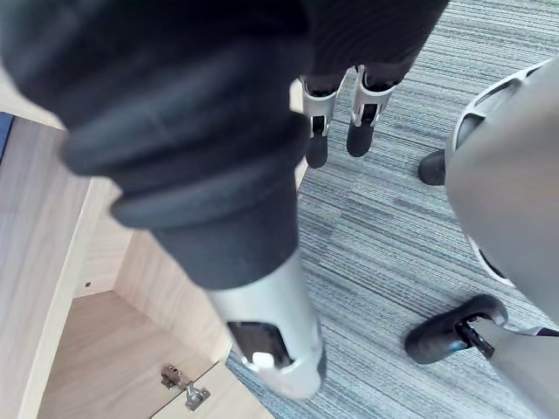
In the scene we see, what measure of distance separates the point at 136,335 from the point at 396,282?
564mm

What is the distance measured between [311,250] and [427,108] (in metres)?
0.380

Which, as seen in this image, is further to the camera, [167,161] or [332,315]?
[332,315]

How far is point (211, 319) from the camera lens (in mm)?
602

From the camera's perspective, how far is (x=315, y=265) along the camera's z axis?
1.979 ft

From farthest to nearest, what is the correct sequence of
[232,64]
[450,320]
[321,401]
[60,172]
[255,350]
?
[321,401]
[450,320]
[60,172]
[255,350]
[232,64]

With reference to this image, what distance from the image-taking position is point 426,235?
1.734 ft

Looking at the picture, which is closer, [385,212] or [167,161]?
[167,161]

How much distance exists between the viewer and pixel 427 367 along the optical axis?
518mm

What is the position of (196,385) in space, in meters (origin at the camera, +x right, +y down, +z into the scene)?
(-0.149, 0.325, 0.520)

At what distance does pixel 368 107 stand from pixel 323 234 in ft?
1.534

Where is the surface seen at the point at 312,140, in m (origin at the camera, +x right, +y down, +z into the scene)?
(0.026, -0.050, 0.169)

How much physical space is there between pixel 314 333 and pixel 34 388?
299 millimetres

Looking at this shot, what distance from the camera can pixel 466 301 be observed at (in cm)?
50.0

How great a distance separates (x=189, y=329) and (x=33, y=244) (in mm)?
460

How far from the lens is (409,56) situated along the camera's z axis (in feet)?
0.288

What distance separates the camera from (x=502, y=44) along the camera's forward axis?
495 mm

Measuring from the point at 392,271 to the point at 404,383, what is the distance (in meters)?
0.225

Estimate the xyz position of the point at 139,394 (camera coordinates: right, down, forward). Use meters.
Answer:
(-0.226, 0.300, 0.452)

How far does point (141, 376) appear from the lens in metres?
0.488

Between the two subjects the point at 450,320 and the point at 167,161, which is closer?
the point at 167,161

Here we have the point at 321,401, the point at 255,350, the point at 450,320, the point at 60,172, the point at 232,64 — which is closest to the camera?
the point at 232,64

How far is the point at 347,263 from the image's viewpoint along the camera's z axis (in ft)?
1.900
